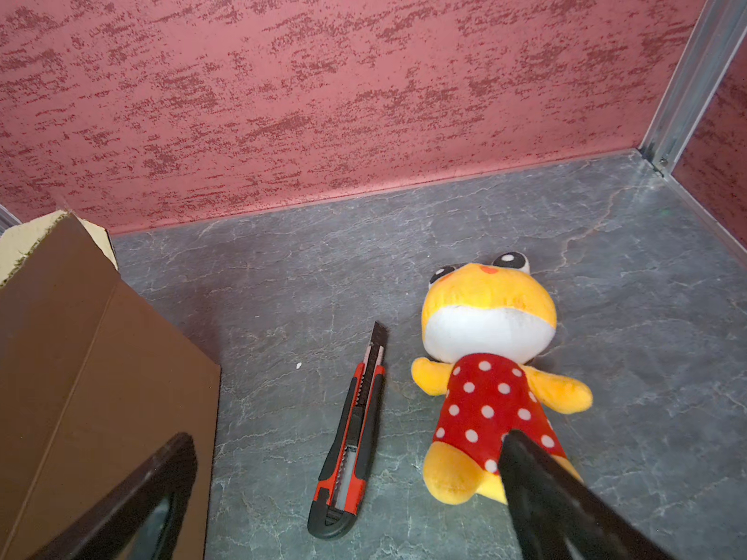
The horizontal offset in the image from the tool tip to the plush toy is 12.0 cm to the right.
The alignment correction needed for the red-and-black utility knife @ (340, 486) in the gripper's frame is 0.0 cm to the right and 18.0 cm down.
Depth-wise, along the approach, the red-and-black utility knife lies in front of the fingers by 9.7 cm.
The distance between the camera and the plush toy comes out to 25.2 cm.
